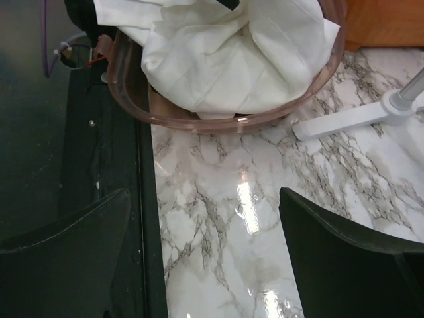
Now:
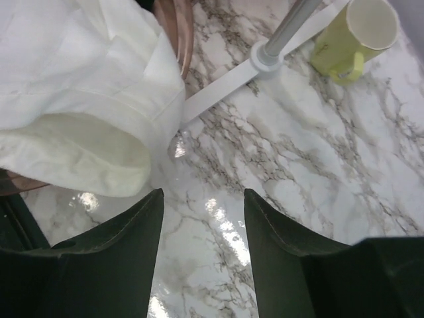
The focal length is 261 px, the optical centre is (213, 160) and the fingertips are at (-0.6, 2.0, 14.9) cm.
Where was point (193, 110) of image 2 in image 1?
[316, 128]
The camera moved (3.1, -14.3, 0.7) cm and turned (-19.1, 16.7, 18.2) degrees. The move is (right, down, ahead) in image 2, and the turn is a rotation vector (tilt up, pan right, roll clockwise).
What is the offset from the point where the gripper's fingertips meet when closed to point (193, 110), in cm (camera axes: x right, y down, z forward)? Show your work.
Same point in image 1: (316, 128)
Lens distortion: small
Corrected for the turn = (316, 128) rotated by (19.1, -16.7, -18.2) degrees = (213, 17)
Shift in y = 17 - 110 = -93 px
Pixels from centre = 17 - 160 = -143 px
Depth = (focal length * move down - pixels from centre * move ahead) / shift = (261 * (-14.3) - (-143) * 0.7) / (-93) = (-3732.3 - (-100.1)) / (-93) = -3632.2 / (-93) = 39.1 cm
Right of the camera = (x - centre x) * depth / focal length = (193 - 213) * 39.1 / 261 = -3.0 cm
Down from the camera = (y - centre y) * depth / focal length = (110 - 160) * 39.1 / 261 = -7.5 cm
From the fingertips = (right, down, depth) - fingertips = (-3.0, -7.5, 39.1) - (-0.6, 2.0, 14.9) = (-2.4, -9.5, 24.2) cm
Between the fingers? no
